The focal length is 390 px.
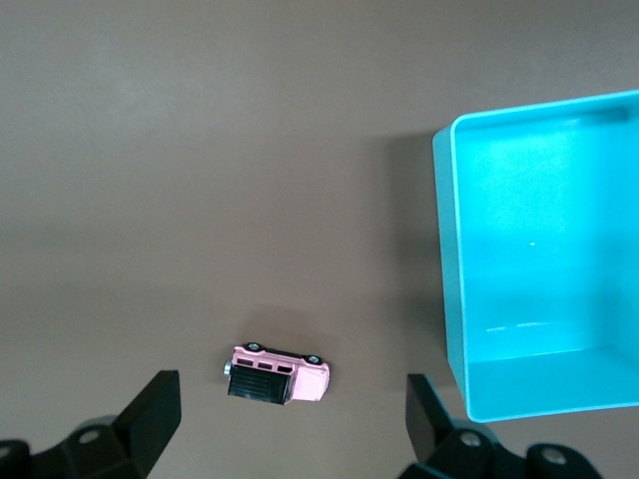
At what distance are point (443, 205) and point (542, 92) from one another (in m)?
0.176

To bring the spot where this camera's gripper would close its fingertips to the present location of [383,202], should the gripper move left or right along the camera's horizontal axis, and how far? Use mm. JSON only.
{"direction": "right", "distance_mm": 85}

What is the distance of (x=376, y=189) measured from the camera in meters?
0.460

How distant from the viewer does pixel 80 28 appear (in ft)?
1.397

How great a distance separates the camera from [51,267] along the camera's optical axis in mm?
486

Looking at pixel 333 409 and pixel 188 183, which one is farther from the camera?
pixel 333 409

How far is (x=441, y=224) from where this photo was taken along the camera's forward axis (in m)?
0.447

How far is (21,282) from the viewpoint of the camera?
0.491 meters

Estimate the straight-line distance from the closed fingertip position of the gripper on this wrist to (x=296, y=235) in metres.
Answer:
0.318

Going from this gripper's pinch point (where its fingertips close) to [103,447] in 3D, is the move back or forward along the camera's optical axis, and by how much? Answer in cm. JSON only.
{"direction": "back", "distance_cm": 6.2}

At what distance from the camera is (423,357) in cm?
50.8

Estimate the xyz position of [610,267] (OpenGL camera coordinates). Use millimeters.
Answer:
(358, -33, -475)

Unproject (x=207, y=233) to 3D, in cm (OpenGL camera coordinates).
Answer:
(-14.1, 1.0, -47.4)

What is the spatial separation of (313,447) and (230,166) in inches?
15.77

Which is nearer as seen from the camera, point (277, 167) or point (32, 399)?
point (277, 167)

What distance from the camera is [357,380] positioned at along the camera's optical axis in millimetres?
517

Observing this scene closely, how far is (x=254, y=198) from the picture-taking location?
46.4cm

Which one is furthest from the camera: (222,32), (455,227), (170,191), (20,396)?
(20,396)

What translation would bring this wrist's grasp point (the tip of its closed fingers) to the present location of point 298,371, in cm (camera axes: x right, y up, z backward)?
(-1.9, -10.2, -31.2)

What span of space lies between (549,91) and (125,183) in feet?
1.658

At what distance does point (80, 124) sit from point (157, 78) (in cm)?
10.8

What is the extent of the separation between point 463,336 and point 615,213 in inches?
10.02

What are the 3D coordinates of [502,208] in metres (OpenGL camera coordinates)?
(0.217, 0.040, -0.462)

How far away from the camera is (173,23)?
0.424 m

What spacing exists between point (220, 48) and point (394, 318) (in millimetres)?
383

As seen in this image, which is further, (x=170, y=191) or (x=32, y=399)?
(x=32, y=399)

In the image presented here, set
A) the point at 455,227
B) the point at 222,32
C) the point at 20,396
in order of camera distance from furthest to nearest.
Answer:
the point at 20,396 > the point at 222,32 > the point at 455,227
